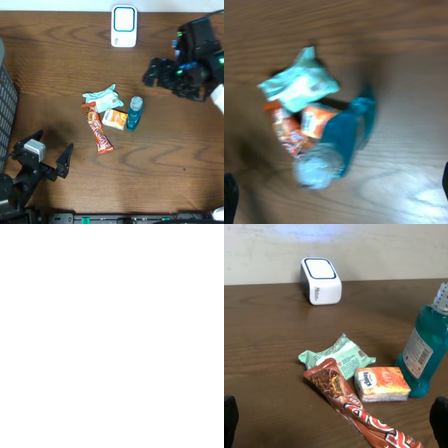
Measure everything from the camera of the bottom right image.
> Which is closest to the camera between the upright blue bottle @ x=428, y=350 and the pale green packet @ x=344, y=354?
the upright blue bottle
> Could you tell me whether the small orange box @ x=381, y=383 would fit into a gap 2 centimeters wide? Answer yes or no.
no
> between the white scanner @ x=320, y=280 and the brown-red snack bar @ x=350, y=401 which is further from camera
the white scanner
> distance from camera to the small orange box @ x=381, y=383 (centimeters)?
29.8 centimeters
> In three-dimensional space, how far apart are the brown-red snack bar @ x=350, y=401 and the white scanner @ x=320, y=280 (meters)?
0.328 meters
